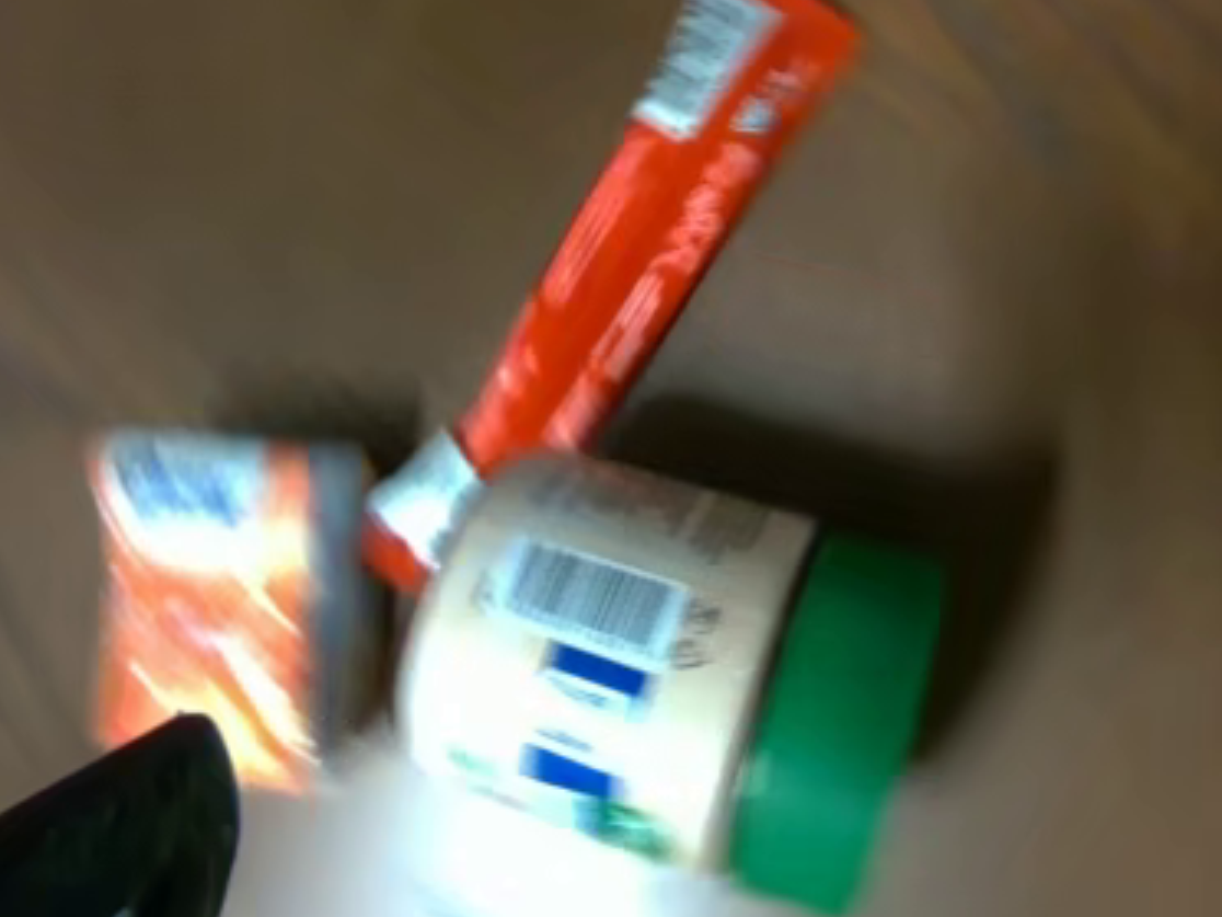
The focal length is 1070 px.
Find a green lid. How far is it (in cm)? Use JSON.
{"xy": [865, 622], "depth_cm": 17.1}
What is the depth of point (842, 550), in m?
0.181
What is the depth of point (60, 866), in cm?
7.2
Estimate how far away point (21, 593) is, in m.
0.273
